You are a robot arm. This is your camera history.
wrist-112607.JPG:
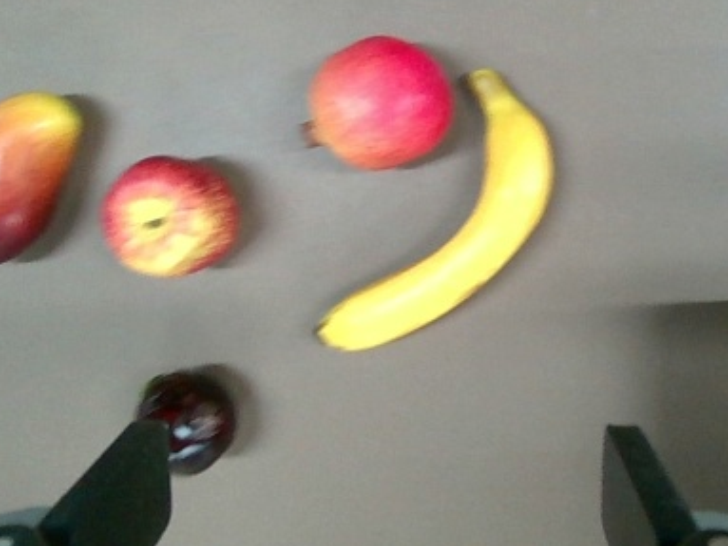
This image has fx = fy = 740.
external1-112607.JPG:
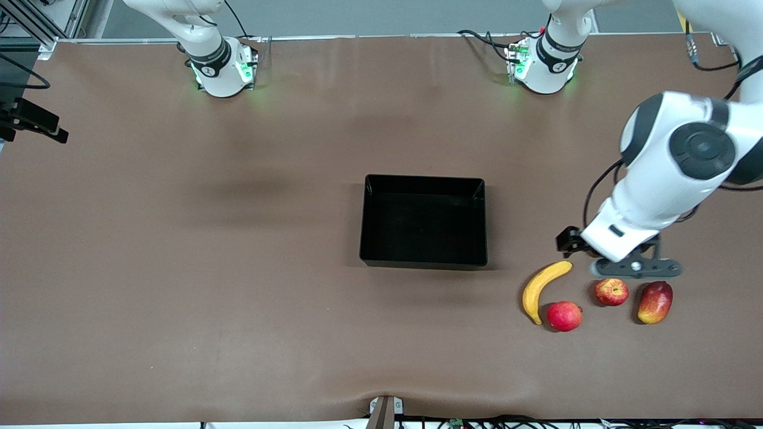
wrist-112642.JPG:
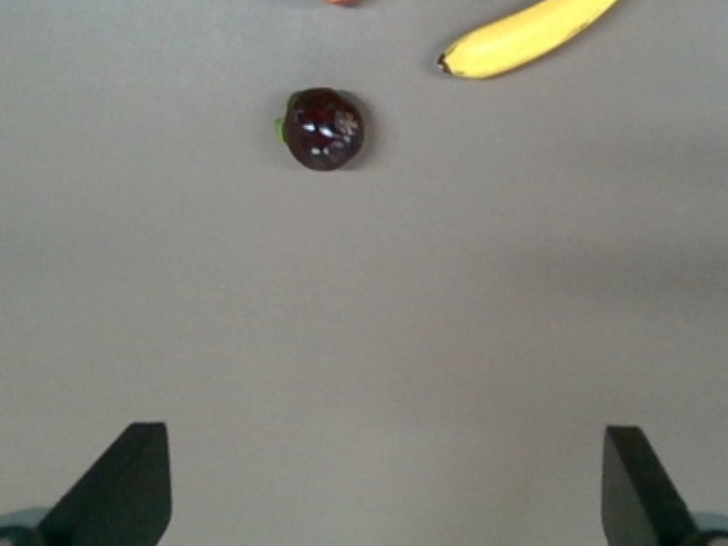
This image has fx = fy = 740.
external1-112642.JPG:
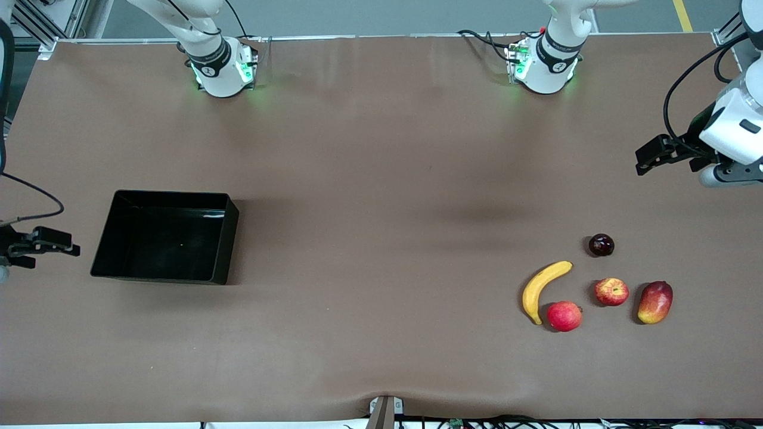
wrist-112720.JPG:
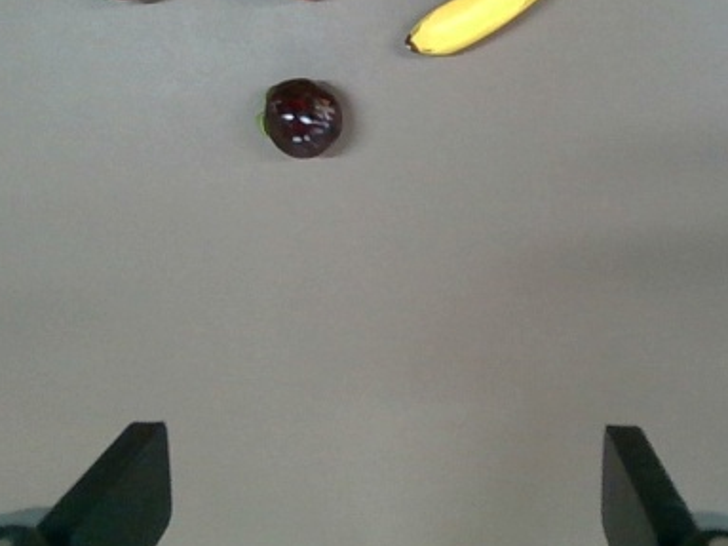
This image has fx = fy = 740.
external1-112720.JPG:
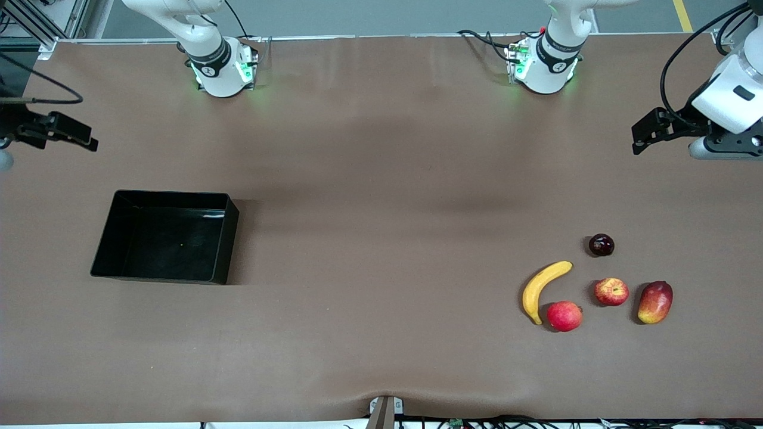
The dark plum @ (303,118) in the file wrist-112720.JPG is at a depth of 0.546 meters.
